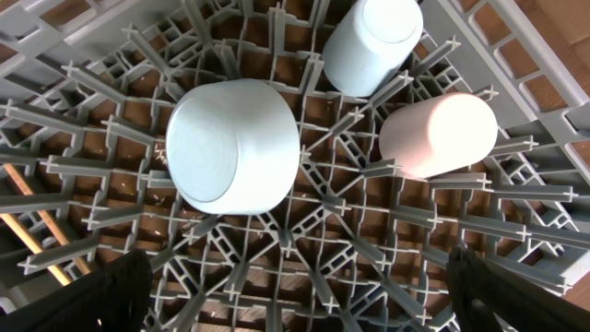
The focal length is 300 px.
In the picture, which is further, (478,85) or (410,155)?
(478,85)

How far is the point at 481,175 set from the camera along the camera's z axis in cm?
24.2

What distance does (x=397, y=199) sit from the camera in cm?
31.2

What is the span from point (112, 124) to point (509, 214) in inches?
16.54

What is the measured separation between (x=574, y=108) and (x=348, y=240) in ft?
0.75

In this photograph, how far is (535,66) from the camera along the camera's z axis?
25.7 cm

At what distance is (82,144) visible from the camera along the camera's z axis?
1.016 feet

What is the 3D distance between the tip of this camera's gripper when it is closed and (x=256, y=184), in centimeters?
12.7

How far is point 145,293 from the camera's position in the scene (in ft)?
0.30

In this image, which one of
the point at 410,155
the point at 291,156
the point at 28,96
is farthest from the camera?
the point at 28,96

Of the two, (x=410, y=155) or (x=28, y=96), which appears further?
(x=28, y=96)

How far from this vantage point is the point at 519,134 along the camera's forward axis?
0.31 m

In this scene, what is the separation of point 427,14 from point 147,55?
283mm

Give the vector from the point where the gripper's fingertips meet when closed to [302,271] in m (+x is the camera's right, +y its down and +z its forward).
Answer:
(0.011, 0.074, 0.210)

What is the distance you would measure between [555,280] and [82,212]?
0.44 metres

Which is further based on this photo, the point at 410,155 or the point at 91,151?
the point at 91,151

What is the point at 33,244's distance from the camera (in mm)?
248

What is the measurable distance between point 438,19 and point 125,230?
388 millimetres

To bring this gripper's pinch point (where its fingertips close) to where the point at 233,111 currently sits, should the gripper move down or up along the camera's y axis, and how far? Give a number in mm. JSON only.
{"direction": "up", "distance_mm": 73}

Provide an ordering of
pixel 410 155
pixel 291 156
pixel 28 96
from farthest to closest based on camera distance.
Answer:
pixel 28 96 → pixel 410 155 → pixel 291 156

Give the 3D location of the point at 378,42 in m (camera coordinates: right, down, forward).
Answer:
(0.069, -0.097, 0.239)

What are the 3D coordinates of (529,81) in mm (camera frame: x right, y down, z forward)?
(220, -77, 274)

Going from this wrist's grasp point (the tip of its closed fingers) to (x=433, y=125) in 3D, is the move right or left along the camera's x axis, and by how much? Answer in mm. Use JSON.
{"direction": "right", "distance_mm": 107}

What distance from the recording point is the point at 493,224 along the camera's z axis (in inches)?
10.84

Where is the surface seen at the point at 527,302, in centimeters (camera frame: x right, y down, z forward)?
(4.8, 2.8, 6.1)

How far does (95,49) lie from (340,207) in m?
0.29

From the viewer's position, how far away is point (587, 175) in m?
0.28
